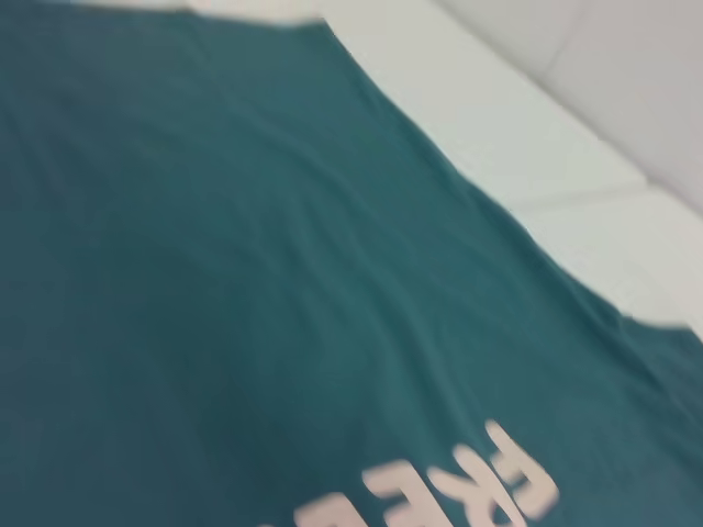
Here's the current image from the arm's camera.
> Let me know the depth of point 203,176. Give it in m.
0.447 meters
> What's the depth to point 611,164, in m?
0.764 meters
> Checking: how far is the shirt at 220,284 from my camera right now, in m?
0.377 meters
